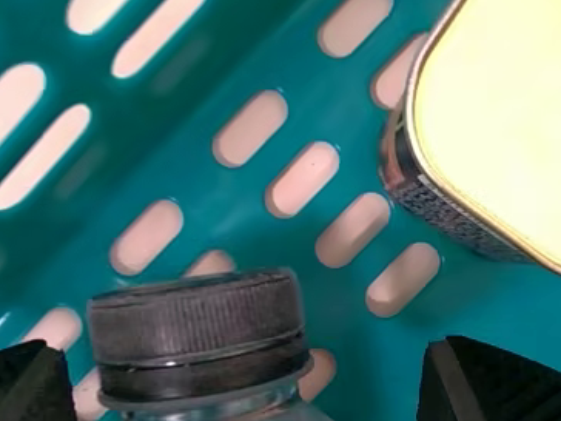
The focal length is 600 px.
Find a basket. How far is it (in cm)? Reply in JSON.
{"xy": [79, 119], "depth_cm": 11.2}
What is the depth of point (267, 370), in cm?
10.0
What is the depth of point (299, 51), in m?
0.15
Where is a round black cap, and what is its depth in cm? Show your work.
Pixel: (205, 335)
Edge pixels: (94, 353), (303, 321)
Apparent size = √((303 − 94)² + (353 − 321)²) = 211 px
Real size ≈ 3.7 cm
Depth = focal length × real size / apparent size = 600 × 3.7 / 211 = 10.5 cm
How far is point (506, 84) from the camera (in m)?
0.10
